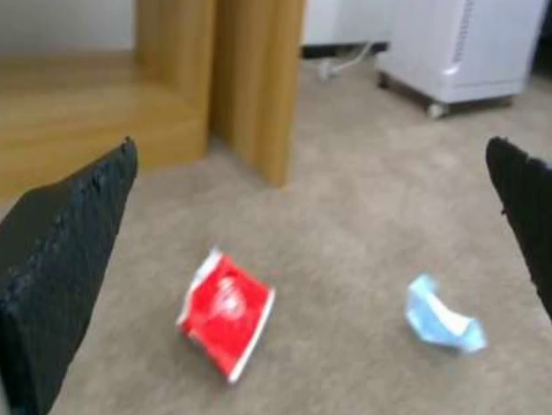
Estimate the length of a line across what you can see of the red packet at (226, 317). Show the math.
Actual size ≈ 9.6 cm
Edge pixels: (186, 296), (259, 335)
Size in the image = sqrt((259 - 186)^2 + (335 - 296)^2) = 83 px
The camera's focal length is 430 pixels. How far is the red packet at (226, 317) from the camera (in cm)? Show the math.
Distance = focal length * actual size / size in the image = 430 * 9.6 / 83 = 49.7 cm
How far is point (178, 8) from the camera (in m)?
0.90
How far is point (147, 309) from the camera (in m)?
0.56
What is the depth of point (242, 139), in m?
0.94
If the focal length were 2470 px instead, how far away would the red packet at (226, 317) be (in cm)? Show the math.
Distance = focal length * actual size / size in the image = 2470 * 9.6 / 83 = 285.7 cm
